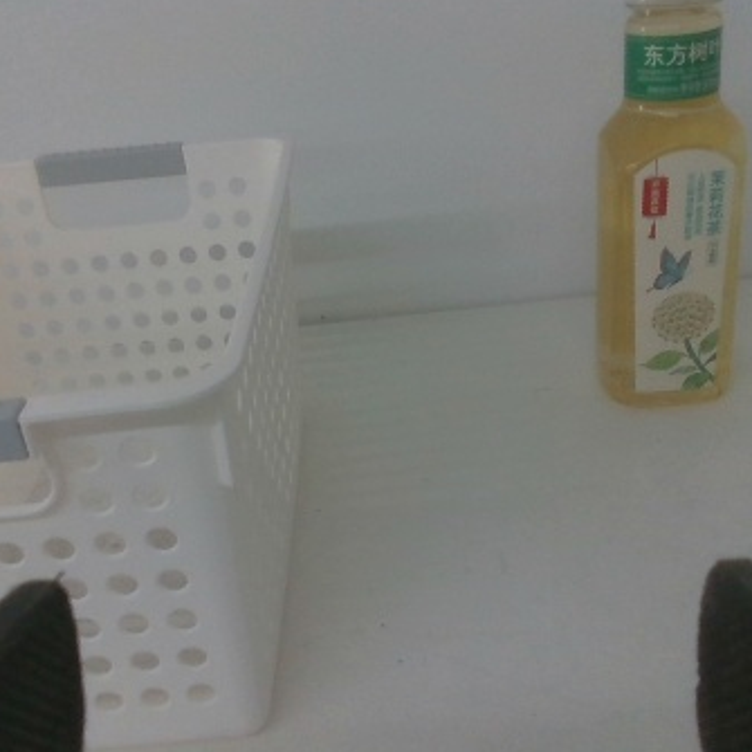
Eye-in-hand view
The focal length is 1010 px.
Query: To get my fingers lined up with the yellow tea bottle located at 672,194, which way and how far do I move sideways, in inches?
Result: right by 5.3
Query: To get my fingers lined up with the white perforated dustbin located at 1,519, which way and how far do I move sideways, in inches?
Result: left by 4.0
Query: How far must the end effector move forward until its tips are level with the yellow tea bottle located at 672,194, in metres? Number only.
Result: 0.341
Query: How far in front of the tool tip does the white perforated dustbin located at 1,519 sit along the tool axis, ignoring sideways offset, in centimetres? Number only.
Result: 15.0
